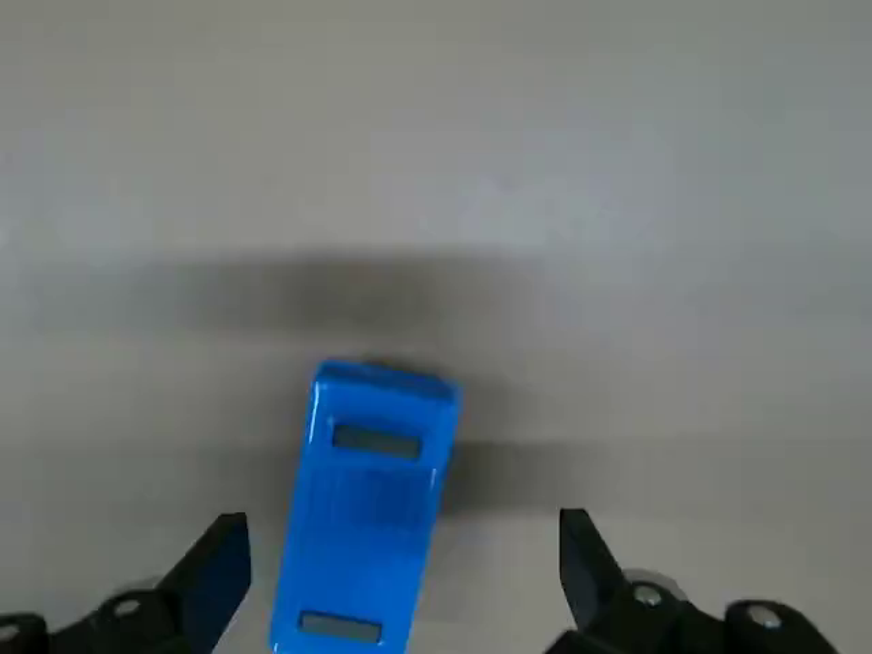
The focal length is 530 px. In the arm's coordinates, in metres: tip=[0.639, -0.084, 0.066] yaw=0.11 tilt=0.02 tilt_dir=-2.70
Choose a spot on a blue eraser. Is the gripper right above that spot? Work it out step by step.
Blue eraser: at (379, 423)
Going straight down, the gripper lands at: (414, 480)
Error right in the picture ≈ -0.012 m
Error up in the picture ≈ 0.020 m
Picture right, in the arm's axes = (cos(yaw), sin(yaw)) = (cos(0.11), sin(0.11)) = (0.994, 0.110)
Picture up, in the arm's axes = (-sin(yaw), cos(yaw)) = (-0.110, 0.994)
Move = error right * picture right + error up * picture up = -0.012 * (0.994, 0.110) + 0.020 * (-0.110, 0.994) = (-0.014, 0.019) m
New position = tip + move = (0.639, -0.084) + (-0.014, 0.019) = (0.625, -0.065) m
Length of the move = sqrt((-0.014)^2 + 0.019^2) = 0.024 m
Lined up (within 0.02 m)? 0.024 >= 0.02, so no
